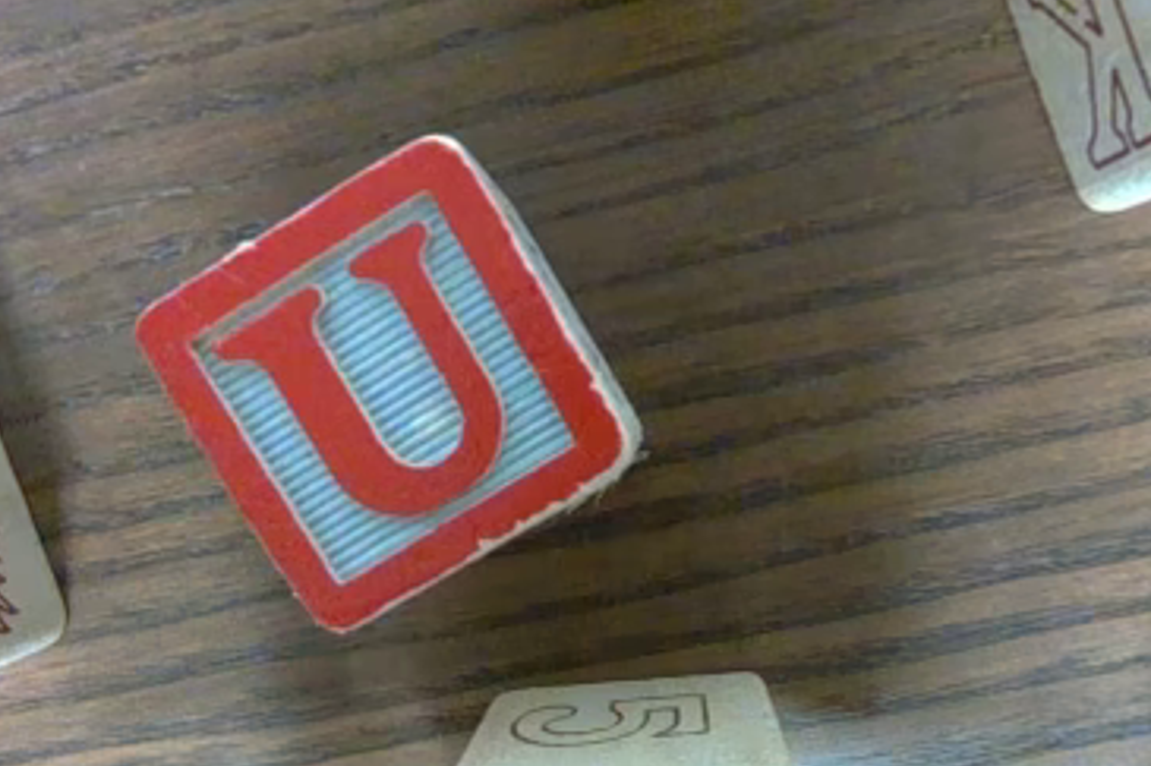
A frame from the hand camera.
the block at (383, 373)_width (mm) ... 30
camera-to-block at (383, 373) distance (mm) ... 79
